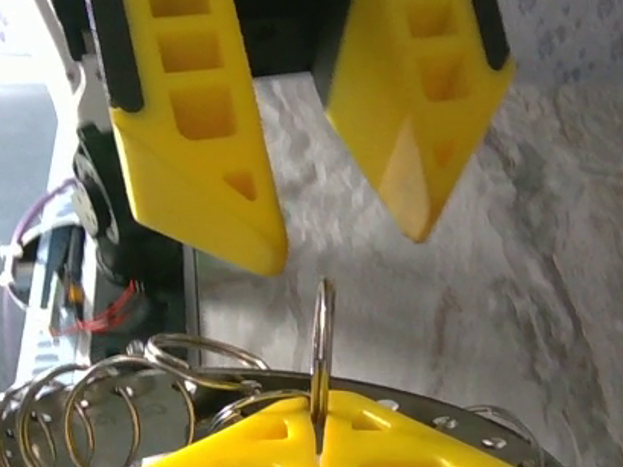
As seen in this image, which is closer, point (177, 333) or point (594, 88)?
point (177, 333)

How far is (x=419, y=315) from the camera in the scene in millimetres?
508

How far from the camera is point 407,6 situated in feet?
0.39

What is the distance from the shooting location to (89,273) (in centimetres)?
49.4

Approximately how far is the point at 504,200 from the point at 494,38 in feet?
1.71

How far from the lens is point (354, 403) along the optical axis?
0.289 ft

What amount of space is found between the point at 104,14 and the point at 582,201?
61.9 cm

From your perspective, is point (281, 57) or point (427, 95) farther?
point (281, 57)

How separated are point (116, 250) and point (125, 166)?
345 millimetres

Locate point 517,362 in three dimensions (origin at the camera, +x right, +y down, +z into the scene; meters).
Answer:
(0.168, 0.105, 0.490)

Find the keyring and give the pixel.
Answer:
[320, 333]

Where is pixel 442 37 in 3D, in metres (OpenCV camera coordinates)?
(0.027, -0.040, 0.119)

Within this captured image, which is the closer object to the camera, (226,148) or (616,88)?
(226,148)

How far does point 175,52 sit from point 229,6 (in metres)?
0.01

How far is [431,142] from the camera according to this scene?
0.375 feet

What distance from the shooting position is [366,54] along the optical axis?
0.13 metres

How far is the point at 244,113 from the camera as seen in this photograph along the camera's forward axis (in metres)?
0.11

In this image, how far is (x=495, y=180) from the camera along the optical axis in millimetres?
633
